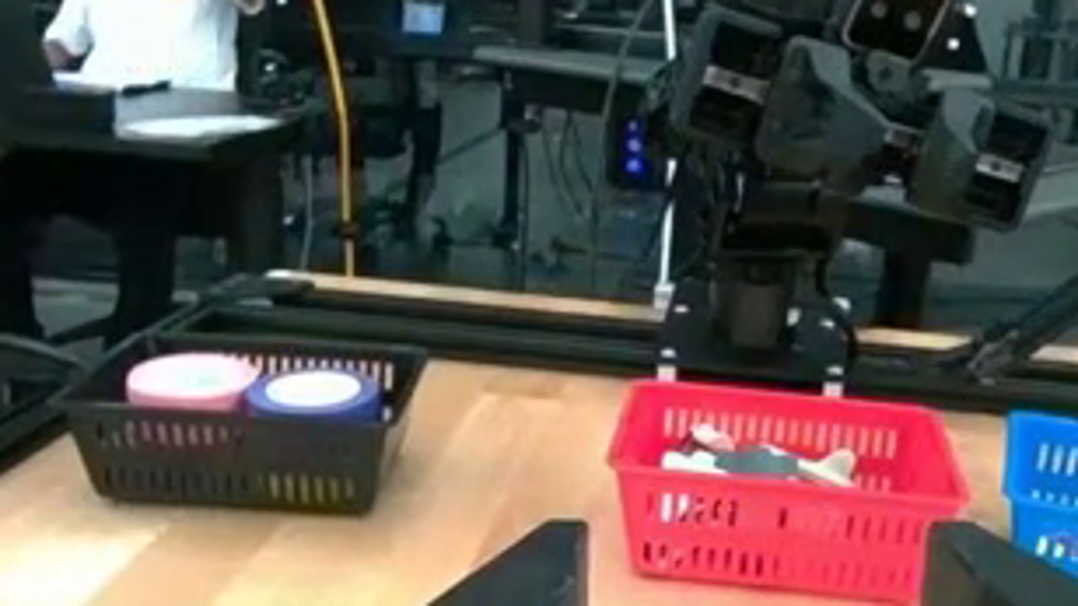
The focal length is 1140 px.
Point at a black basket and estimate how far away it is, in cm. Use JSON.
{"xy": [166, 453], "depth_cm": 51.7}
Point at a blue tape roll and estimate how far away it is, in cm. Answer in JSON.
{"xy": [306, 394], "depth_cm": 54.3}
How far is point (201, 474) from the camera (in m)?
0.52
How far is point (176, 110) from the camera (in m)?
2.04
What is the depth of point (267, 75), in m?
2.49
